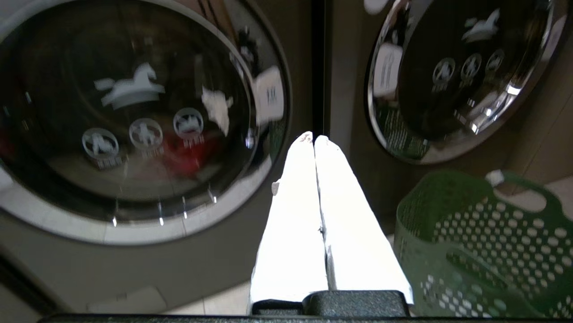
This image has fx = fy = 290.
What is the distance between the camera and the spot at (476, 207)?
roughly 29.3 inches

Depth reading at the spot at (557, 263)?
roughly 25.7 inches

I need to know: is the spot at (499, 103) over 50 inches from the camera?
no

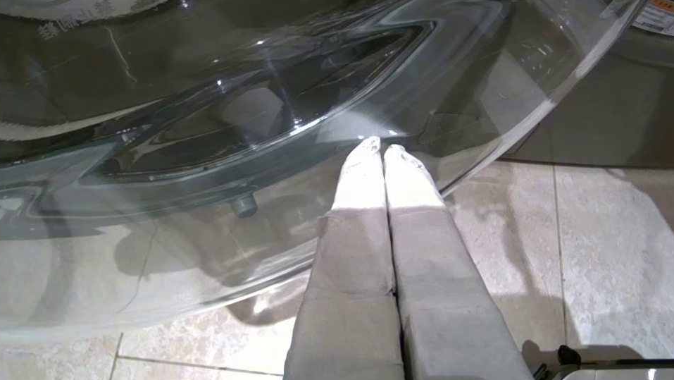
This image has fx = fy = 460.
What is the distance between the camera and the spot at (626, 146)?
roughly 28.0 inches

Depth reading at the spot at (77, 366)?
roughly 26.2 inches

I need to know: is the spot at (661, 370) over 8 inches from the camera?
yes

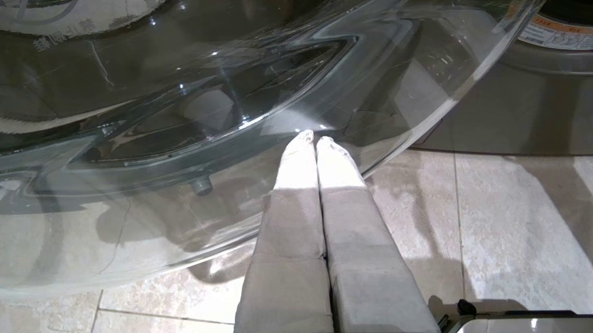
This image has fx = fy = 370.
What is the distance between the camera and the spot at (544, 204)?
roughly 30.5 inches

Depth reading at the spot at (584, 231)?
roughly 29.8 inches

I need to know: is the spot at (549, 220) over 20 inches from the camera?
yes

